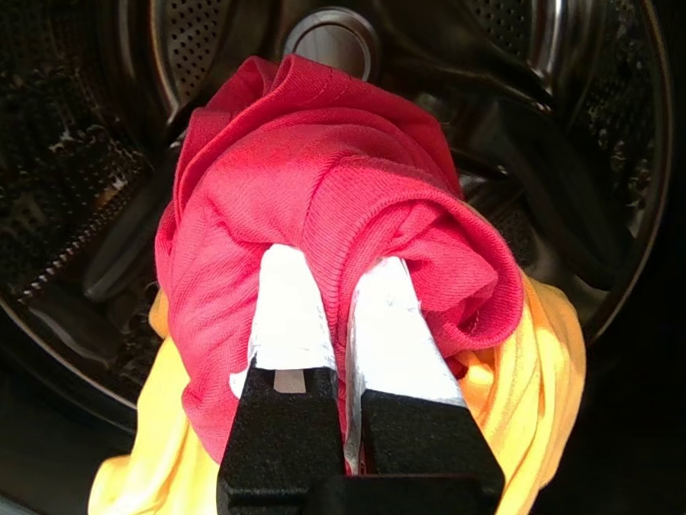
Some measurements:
How far does pixel 592,17 lie from the point of view of this shot, in mm?
Answer:
489 millimetres
Guess how far pixel 490,180 is from the lens. In mm, please.
Answer:
673 millimetres
Who's farther from the camera here, pixel 635,351 or pixel 17,360?
Answer:
pixel 17,360
Give me the range from the camera to pixel 7,362. In mm, please.
Answer:
313 millimetres
What's the camera depth reading for pixel 35,385, in mm?
Answer:
322 millimetres
Work out how far pixel 571,40 is from the camera's viewpoint. In mm, please.
Answer:
515 millimetres
